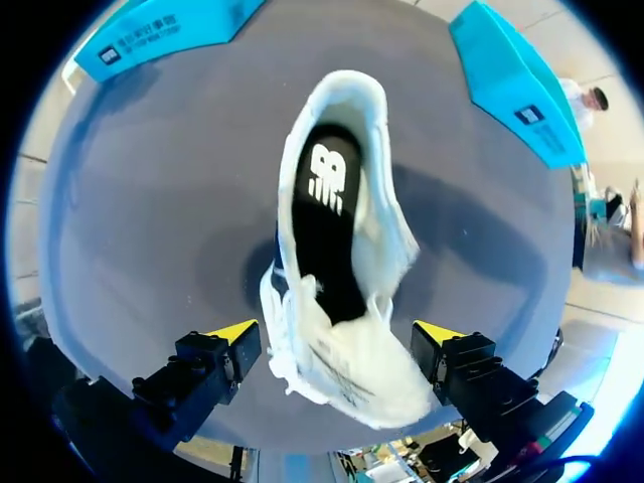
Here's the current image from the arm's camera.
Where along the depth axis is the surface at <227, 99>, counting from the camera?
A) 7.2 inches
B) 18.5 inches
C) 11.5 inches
A) 7.2 inches
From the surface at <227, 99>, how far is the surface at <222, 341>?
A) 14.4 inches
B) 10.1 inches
B) 10.1 inches
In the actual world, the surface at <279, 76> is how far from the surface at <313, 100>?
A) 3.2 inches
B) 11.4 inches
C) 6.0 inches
C) 6.0 inches
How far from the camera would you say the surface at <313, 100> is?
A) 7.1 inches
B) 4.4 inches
B) 4.4 inches
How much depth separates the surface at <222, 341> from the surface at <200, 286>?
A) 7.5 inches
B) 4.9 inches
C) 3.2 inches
B) 4.9 inches
